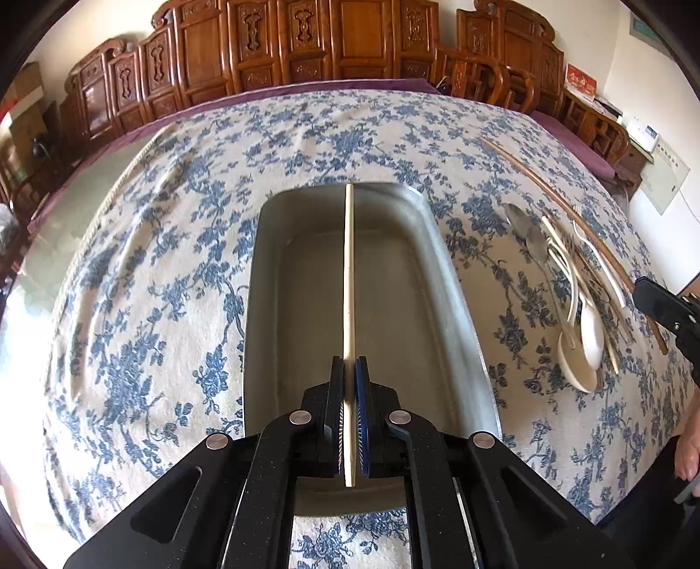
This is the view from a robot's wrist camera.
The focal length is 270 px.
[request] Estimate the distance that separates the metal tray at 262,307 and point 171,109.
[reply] 137.9 centimeters
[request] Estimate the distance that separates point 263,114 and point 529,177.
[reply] 47.6 centimeters
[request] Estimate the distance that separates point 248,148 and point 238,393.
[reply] 33.8 centimeters
